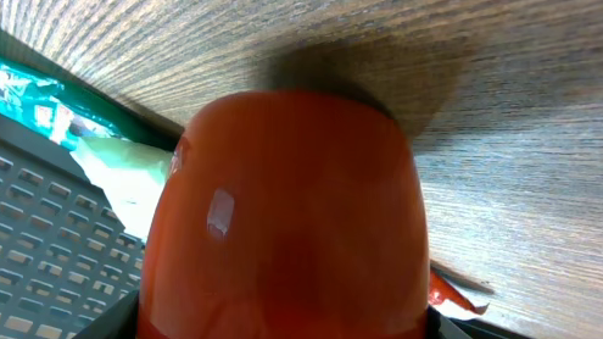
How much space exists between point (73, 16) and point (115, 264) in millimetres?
483

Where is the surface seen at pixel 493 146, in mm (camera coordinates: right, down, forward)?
(39, -5, 84)

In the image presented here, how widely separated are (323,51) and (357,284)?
0.043m

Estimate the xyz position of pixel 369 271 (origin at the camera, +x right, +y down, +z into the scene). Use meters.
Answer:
(0.012, 0.018, 0.070)

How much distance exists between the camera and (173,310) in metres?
0.069

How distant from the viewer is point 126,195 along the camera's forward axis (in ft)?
0.594

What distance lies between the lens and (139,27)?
9.7 centimetres

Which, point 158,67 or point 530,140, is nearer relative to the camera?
point 530,140

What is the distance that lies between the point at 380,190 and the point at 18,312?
529 millimetres

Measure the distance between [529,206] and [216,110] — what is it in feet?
0.263

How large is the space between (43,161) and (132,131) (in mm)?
373

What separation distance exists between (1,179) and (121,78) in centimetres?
41.3

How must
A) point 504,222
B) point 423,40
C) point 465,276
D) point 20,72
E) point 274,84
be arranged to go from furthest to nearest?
point 465,276 > point 20,72 > point 504,222 > point 274,84 > point 423,40

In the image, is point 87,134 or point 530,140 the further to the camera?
point 87,134

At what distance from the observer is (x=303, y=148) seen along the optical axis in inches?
2.83

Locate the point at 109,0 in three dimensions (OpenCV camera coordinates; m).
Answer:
(-0.046, -0.041, 0.091)

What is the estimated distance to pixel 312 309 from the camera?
66 millimetres

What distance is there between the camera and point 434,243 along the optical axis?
0.172m

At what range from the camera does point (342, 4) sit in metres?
0.063

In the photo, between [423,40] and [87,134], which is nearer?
[423,40]

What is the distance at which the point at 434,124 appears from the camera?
85 mm

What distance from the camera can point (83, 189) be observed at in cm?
49.6

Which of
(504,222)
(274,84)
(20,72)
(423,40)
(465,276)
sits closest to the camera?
(423,40)
